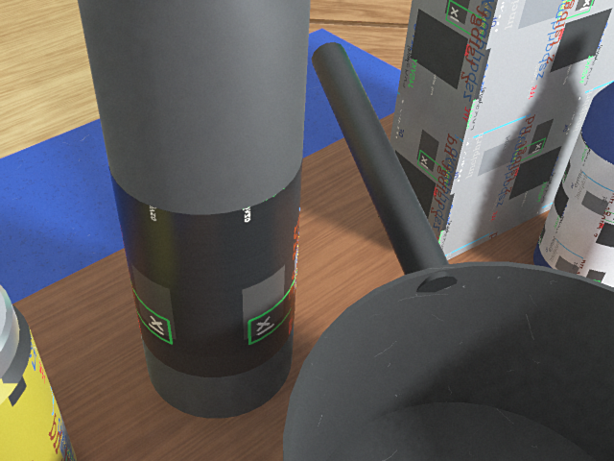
**How far from the camera would you say the surface at 564,394 is? Answer in centimetres. Round it.**
Approximately 37 centimeters

**Tell me the distance from the viewpoint to the surface at 284,116. Answer in centimetres. Round it.**
Approximately 27 centimeters

**Check whether the distance from the camera to the surface at 602,272 exceeds 88 centimeters. Return a boolean.**
False

**what is distance of the surface at 410,364 to the camera
Answer in centimetres. Round it.**
Approximately 37 centimeters

**which is deeper the surface at 387,124 or the surface at 512,193**
The surface at 387,124

**What's the depth of the surface at 531,353 in this frame? Answer in centimetres. Round it.**
Approximately 36 centimeters

**Please compute the straight-line distance between the surface at 387,124 and the surface at 531,353. Answer in centimetres. Round it.**
Approximately 30 centimeters

**What is the distance between the surface at 284,116 and the surface at 512,193, measured point to point? Answer in centimetres. Round it.**
Approximately 26 centimeters

